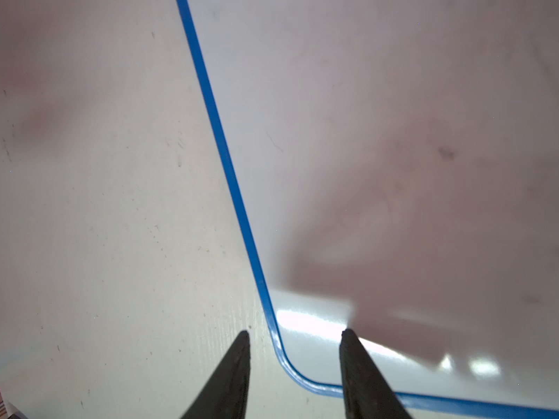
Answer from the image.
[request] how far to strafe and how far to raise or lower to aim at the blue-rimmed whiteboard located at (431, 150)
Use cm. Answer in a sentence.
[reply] To center the blue-rimmed whiteboard on the tool axis, the gripper moves 4.8 centimeters to the right and 6.8 centimeters up.
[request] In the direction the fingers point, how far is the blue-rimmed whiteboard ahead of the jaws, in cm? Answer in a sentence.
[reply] Looking down the gripper's axis, the fingertips are behind the blue-rimmed whiteboard by 2.3 centimeters.
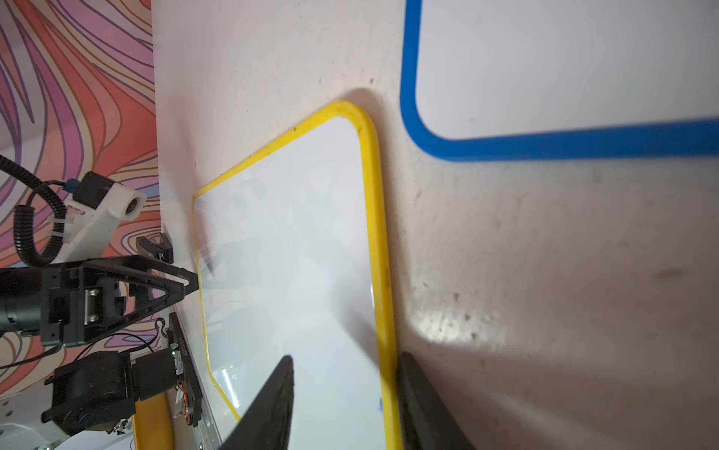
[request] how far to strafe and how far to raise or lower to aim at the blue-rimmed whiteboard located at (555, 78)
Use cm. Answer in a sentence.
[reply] To center the blue-rimmed whiteboard on the tool axis, the gripper moves 4.8 centimeters to the right and 9.0 centimeters up.
